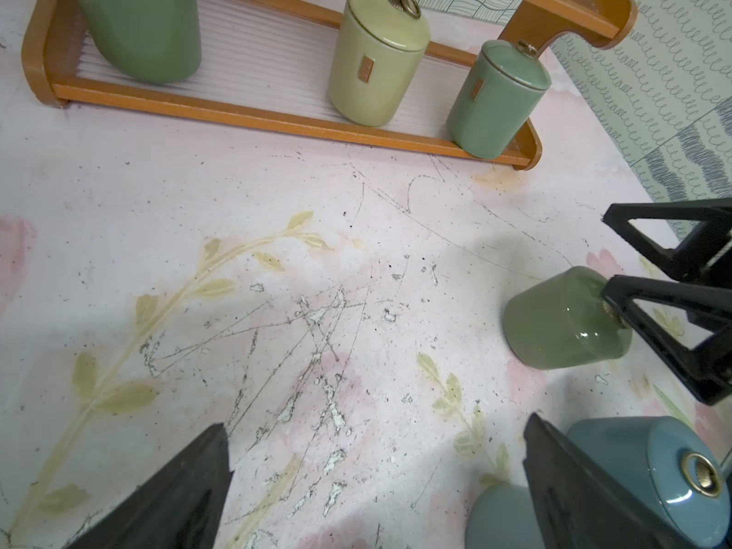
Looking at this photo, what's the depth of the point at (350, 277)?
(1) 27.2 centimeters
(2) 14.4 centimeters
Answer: (1)
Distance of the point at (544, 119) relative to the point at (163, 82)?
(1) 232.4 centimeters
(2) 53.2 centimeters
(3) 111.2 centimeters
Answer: (2)
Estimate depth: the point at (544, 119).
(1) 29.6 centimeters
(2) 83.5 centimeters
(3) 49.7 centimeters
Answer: (3)
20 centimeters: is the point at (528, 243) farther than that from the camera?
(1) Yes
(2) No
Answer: (1)
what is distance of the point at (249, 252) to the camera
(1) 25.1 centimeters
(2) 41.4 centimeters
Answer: (1)
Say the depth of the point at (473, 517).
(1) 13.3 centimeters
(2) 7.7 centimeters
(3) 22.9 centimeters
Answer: (3)
